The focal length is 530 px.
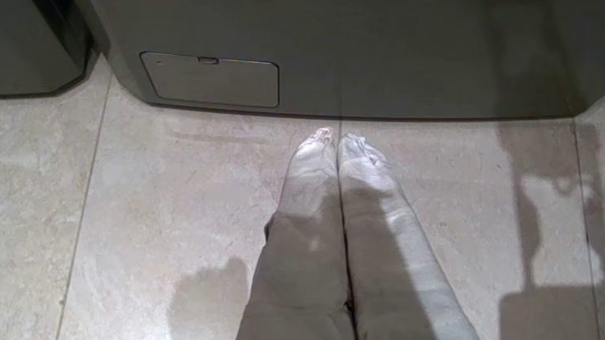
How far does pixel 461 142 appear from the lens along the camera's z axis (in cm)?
75.2

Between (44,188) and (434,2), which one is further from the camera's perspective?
(44,188)

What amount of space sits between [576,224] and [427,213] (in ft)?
0.64

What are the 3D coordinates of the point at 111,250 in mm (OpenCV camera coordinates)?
(-245, 102, 685)

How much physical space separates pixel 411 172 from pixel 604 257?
0.870ft

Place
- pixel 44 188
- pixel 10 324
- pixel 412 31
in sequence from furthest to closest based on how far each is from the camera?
1. pixel 44 188
2. pixel 10 324
3. pixel 412 31

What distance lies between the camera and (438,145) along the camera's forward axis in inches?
29.49

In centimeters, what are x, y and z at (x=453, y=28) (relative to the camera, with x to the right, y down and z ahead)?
(15.0, -14.2, 54.9)

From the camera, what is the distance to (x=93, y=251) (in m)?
0.68

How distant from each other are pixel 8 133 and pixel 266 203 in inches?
14.41

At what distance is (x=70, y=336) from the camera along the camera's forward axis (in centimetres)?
64.8

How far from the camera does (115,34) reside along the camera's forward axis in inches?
23.28

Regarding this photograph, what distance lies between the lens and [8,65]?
658mm

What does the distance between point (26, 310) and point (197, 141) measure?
0.996ft

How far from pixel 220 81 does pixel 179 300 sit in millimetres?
275

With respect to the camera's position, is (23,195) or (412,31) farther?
(23,195)

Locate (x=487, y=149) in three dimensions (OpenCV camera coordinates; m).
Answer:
(0.252, -0.029, 0.749)

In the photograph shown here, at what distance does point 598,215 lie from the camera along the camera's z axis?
71.9 cm

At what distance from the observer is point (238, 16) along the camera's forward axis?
21.27 inches

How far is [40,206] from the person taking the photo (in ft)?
2.30

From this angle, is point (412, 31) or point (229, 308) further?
point (229, 308)

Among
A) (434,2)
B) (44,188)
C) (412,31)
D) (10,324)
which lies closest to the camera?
(434,2)

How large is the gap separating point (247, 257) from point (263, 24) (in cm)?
29.5
